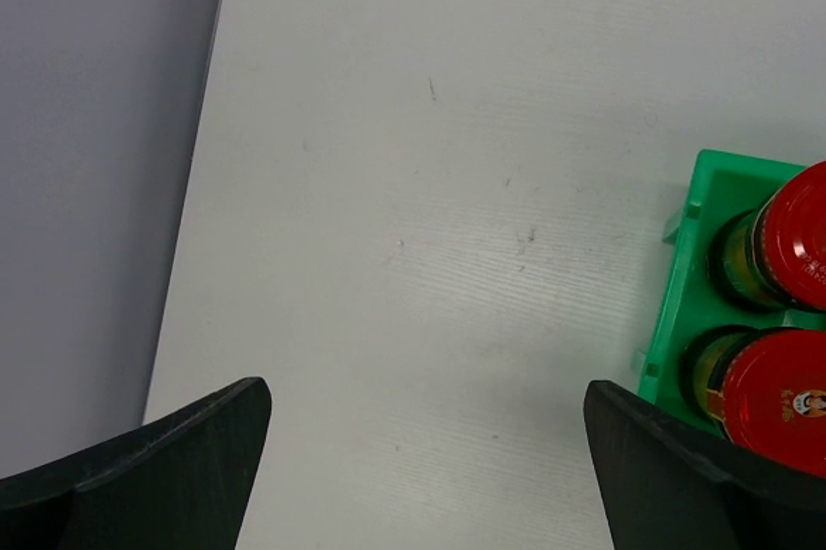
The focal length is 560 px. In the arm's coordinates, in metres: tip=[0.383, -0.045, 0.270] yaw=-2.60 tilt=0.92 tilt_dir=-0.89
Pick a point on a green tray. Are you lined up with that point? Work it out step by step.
Green tray: at (730, 184)
Where the gripper would land, going straight down: (505, 360)
Error right in the picture ≈ 0.130 m
Error up in the picture ≈ 0.098 m
Picture right, in the arm's axes = (cos(yaw), sin(yaw)) = (cos(-2.60), sin(-2.60)) = (-0.857, -0.516)
Picture up, in the arm's axes = (-sin(yaw), cos(yaw)) = (0.516, -0.857)
Move = error right * picture right + error up * picture up = 0.130 * (-0.857, -0.516) + 0.098 * (0.516, -0.857) = (-0.061, -0.151) m
New position = tip + move = (0.383, -0.045) + (-0.061, -0.151) = (0.322, -0.196) m
Distance to move = sqrt((-0.061)^2 + (-0.151)^2) = 0.163 m
Lined up (within 0.02 m)? 0.163 >= 0.02, so no
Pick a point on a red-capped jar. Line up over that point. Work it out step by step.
Red-capped jar: at (822, 248)
Where the gripper would land, going straight down: (505, 360)
Error right in the picture ≈ 0.147 m
Error up in the picture ≈ 0.052 m
Picture right, in the arm's axes = (cos(yaw), sin(yaw)) = (cos(-2.60), sin(-2.60)) = (-0.857, -0.516)
Picture up, in the arm's axes = (-sin(yaw), cos(yaw)) = (0.516, -0.857)
Move = error right * picture right + error up * picture up = 0.147 * (-0.857, -0.516) + 0.052 * (0.516, -0.857) = (-0.099, -0.120) m
New position = tip + move = (0.383, -0.045) + (-0.099, -0.120) = (0.284, -0.165) m
Distance to move = sqrt((-0.099)^2 + (-0.120)^2) = 0.156 m
Lined up before the move (within 0.02 m)? 0.156 >= 0.02, so no
